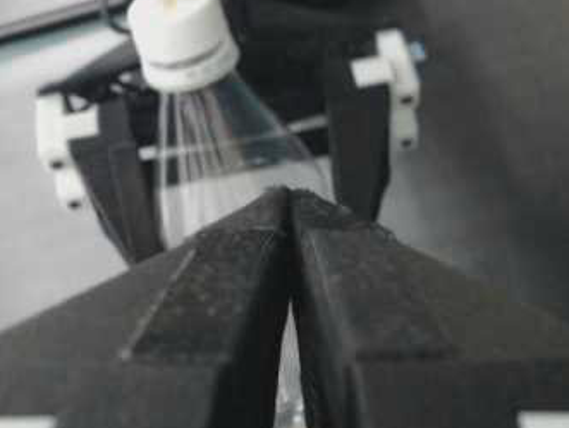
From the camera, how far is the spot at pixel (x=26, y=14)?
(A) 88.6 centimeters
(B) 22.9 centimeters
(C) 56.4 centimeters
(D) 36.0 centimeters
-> (A) 88.6 centimeters
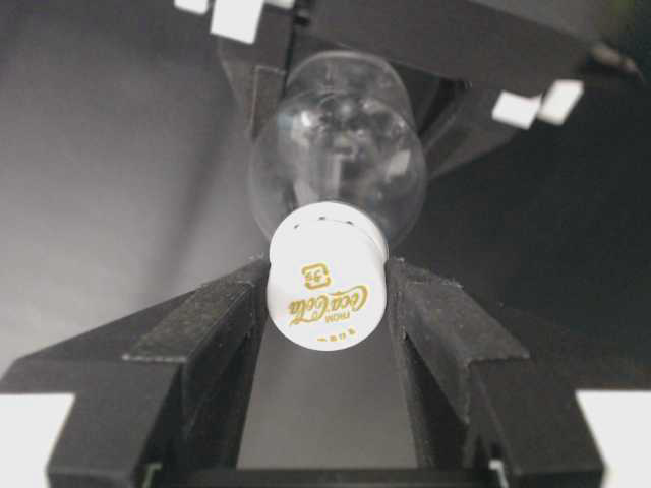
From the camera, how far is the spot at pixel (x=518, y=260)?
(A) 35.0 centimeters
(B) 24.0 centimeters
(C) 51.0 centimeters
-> (A) 35.0 centimeters
